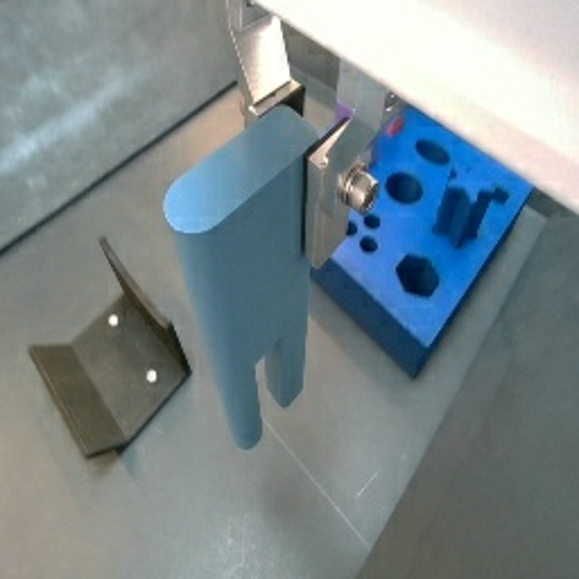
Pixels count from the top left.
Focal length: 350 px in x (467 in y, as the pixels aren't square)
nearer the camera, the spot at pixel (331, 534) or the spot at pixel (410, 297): the spot at pixel (331, 534)
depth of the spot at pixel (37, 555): 0.297 metres
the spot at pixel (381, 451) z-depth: 0.325 metres
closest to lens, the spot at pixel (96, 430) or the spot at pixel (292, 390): the spot at pixel (292, 390)
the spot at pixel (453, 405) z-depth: 0.333 metres
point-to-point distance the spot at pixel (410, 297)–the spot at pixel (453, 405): 0.087 metres
